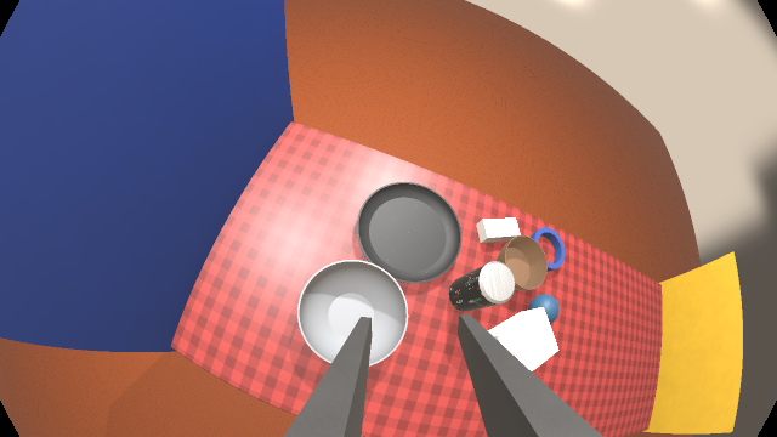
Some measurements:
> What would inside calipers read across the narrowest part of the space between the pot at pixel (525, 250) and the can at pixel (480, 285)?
5 centimetres
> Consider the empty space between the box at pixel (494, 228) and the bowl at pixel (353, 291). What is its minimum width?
21 centimetres
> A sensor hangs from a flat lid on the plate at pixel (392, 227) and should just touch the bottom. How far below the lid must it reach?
2 centimetres
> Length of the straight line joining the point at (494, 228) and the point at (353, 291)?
30 centimetres
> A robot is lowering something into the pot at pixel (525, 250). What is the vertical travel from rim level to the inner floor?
5 centimetres
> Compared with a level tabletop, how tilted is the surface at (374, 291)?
39°
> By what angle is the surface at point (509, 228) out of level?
1°
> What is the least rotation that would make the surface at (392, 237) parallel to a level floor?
0°
